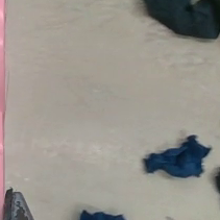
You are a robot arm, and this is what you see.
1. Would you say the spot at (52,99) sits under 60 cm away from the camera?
Yes
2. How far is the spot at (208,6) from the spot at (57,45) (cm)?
Just about 14.2 cm.
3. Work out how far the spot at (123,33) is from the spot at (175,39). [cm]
The distance is about 5.1 cm.
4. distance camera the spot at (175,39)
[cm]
The camera is 45.3 cm from the spot at (175,39).
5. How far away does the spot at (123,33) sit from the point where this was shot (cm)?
The camera is 44.2 cm from the spot at (123,33).
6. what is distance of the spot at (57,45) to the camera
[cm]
I'd estimate 42.5 cm.
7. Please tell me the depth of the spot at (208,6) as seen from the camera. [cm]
44.2 cm.
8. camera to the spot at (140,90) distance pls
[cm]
Estimated at 43.6 cm.
